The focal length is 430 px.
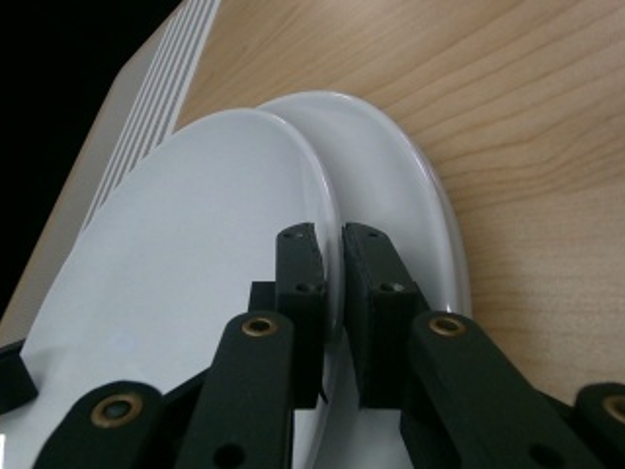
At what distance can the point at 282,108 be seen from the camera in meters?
0.181

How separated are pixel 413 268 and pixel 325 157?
63mm

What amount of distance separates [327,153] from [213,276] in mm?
72

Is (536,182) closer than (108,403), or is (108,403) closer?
(108,403)

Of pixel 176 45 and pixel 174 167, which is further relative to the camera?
pixel 176 45

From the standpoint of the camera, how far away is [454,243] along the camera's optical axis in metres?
0.095

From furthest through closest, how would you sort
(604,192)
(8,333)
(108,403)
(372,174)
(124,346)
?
1. (8,333)
2. (124,346)
3. (372,174)
4. (604,192)
5. (108,403)

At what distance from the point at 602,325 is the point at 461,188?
1.91 inches

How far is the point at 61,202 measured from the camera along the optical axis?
1.821 ft

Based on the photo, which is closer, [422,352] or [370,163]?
[422,352]

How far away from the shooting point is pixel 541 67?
121 millimetres

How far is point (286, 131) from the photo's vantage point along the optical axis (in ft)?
0.473

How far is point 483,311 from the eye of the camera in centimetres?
9.8

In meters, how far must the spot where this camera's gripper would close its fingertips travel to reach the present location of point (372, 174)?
0.027

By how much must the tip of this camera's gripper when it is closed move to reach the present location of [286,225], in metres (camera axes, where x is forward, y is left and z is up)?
(0.038, 0.013, 0.010)

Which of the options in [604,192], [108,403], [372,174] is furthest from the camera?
[372,174]

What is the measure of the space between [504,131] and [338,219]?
56 millimetres

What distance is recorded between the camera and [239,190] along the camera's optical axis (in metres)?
0.177

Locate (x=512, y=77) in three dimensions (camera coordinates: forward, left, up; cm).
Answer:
(12.7, -5.9, 4.6)

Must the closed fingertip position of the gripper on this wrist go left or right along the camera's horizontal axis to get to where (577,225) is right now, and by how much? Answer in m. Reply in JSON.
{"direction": "right", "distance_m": 0.055}

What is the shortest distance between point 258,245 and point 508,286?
9.1 cm

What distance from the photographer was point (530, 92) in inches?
4.74

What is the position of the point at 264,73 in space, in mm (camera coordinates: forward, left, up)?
(254, 29, 97)

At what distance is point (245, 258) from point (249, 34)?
20.7 cm

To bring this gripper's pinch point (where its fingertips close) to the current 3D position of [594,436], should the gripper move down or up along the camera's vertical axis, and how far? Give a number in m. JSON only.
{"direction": "down", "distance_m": 0.018}

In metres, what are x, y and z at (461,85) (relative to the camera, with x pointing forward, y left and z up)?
(0.139, -0.048, 0.048)

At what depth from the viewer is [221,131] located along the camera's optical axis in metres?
0.179
